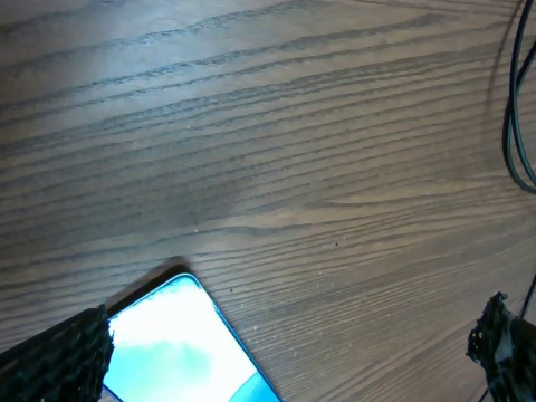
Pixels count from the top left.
sideways and up-down end effector shift to the phone = 6.1 cm to the left and 11.0 cm down
TCP to the phone along tool axis = 8.4 cm
